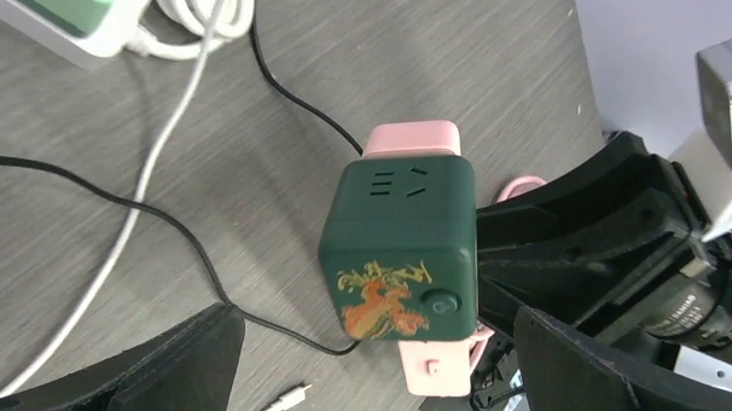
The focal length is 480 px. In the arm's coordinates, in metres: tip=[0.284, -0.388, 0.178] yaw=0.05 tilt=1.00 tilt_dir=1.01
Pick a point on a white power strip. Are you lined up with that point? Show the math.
White power strip: pixel (89, 51)
Where the gripper would land if it went straight down: (189, 263)
Offset right in the picture ≈ -0.049 m
Offset up in the picture ≈ 0.099 m
Picture right, in the arm's axes = (cos(yaw), sin(yaw)) = (cos(0.05), sin(0.05)) = (0.999, 0.050)
Picture up, in the arm's axes = (-sin(yaw), cos(yaw)) = (-0.050, 0.999)
Move = offset right * picture right + offset up * picture up = -0.049 * (0.999, 0.050) + 0.099 * (-0.050, 0.999) = (-0.054, 0.096) m
New position = tip + move = (0.284, -0.388) + (-0.054, 0.096) = (0.230, -0.292) m
Distance to move = sqrt((-0.054)^2 + 0.096^2) = 0.110 m
Lined up (within 0.02 m)? 0.110 >= 0.02, so no
